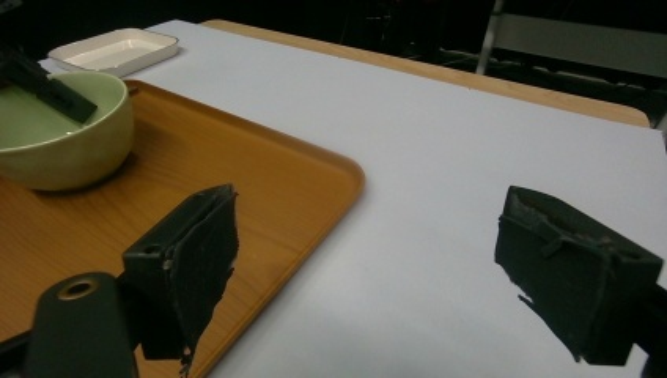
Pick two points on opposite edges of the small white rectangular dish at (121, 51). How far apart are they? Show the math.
Physical size ≈ 16.0 cm
Edges: (65, 68), (173, 38)
Apparent size = √((173 - 65)² + (68 - 38)²) = 112 px
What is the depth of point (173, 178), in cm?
30.4
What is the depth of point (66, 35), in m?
0.689
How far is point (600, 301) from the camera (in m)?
0.062
